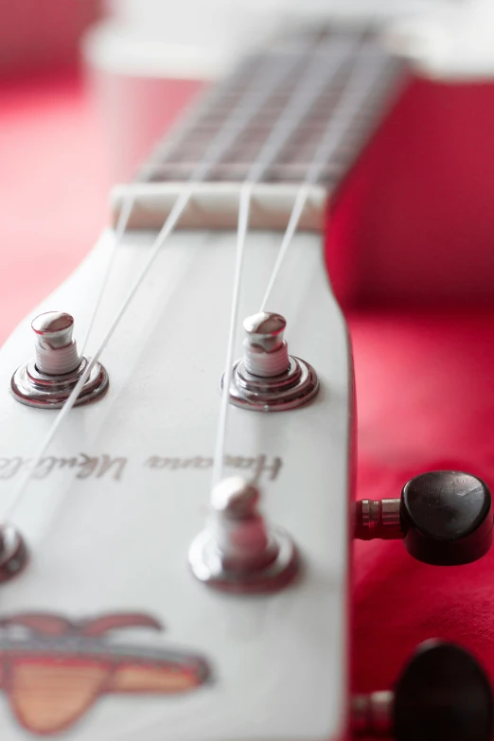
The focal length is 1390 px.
- If I'm looking through this camera, how far away is the fretboard?
- 26.3 cm
- Please estimate how far the tuner shaft at 378,520 lies from the surface at 166,318.
- 4.2 cm
- How far away from the viewer does the tuner shaft at 378,520 sit?
- 16.3 cm
- Could you estimate how far the chrome washer at 245,578 is from the camera?
- 14.5 cm
- What's the distance to the surface at 38,527 from the camera position?
- 15.2 cm
- Estimate, in the real 3D scene, the distance from the fretboard at 284,114 to the chrome washer at 245,578.
- 13.7 cm
- Along the viewing direction, how far away is the surface at 218,605?
- 14.4 cm
- distance camera the surface at 166,318
- 18.5 cm
